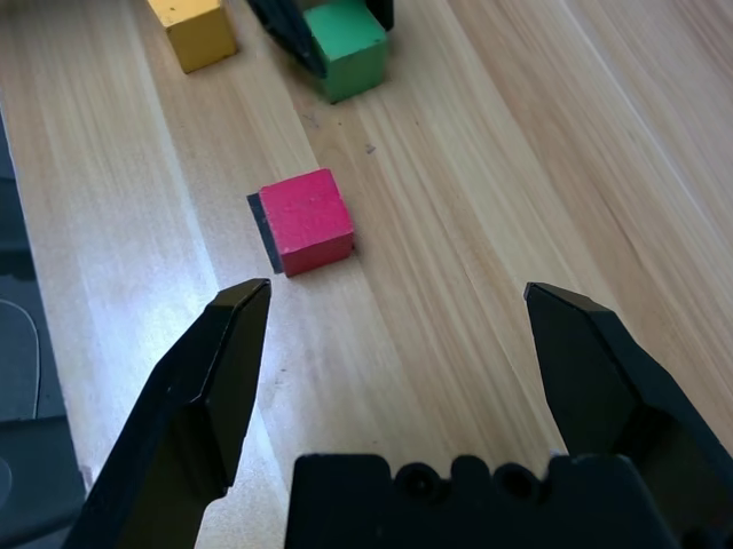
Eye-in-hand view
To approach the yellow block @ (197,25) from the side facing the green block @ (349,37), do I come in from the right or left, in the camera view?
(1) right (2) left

1

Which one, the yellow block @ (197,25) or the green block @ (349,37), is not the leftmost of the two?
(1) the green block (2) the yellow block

1

